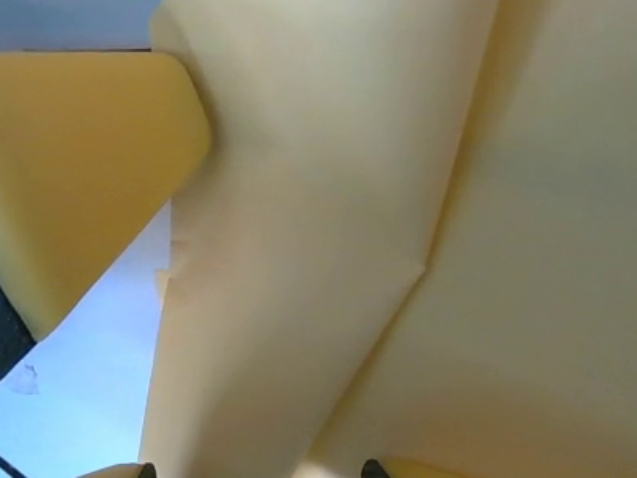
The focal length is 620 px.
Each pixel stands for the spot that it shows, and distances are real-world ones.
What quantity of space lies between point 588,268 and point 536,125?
0.056 ft

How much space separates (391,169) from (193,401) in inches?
2.28

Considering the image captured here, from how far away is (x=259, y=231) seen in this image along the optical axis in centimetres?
9.7

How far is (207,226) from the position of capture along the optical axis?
10.3 cm

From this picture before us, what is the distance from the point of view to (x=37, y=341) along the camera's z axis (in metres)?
0.072

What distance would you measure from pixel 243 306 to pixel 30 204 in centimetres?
4.2

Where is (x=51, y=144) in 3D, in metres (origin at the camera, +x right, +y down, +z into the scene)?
(-0.031, -0.011, 0.070)

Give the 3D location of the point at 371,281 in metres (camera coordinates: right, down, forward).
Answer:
(0.007, 0.006, 0.088)

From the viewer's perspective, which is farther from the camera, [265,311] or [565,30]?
[265,311]

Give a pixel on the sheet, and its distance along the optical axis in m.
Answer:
(377, 194), 0.086 m

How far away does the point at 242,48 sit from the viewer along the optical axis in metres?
0.092

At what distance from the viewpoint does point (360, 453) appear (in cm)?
9.4

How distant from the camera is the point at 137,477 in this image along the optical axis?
0.085 m

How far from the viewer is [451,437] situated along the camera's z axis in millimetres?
85

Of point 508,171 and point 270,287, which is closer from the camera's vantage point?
point 508,171

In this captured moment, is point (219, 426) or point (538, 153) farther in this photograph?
point (219, 426)

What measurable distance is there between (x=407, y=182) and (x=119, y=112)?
1.50 inches

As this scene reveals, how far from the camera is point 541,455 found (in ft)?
0.260
